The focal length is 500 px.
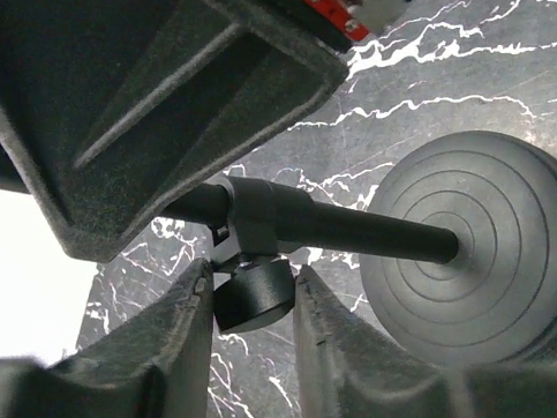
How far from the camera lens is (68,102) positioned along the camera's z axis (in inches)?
3.37

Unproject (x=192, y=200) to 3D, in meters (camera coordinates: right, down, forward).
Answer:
(-0.023, -0.002, 0.135)

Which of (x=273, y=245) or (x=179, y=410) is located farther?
(x=273, y=245)

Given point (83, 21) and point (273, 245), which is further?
point (273, 245)

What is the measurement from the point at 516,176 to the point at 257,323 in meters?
0.141

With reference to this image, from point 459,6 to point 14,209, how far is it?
0.532 metres

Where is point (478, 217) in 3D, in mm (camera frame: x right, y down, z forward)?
(88, 4, 223)

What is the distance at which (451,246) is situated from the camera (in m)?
0.222

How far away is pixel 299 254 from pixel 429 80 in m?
0.137

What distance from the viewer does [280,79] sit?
9.2 centimetres

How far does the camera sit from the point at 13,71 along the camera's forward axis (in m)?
0.076

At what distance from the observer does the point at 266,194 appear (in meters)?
0.148

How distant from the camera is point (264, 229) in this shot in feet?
0.466

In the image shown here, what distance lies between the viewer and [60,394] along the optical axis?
0.040 m

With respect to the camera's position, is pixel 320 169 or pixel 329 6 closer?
pixel 329 6

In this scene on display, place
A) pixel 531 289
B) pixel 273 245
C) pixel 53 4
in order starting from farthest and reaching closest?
pixel 531 289 > pixel 273 245 > pixel 53 4

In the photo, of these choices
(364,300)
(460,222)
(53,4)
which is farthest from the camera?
(364,300)

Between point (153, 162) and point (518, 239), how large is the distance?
16.4cm

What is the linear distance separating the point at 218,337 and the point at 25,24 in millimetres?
341

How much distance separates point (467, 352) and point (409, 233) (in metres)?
0.065

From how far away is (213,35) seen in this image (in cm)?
7.5

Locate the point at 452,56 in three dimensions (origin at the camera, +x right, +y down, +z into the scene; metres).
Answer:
(0.097, -0.086, 0.282)

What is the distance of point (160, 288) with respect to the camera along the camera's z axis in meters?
0.479
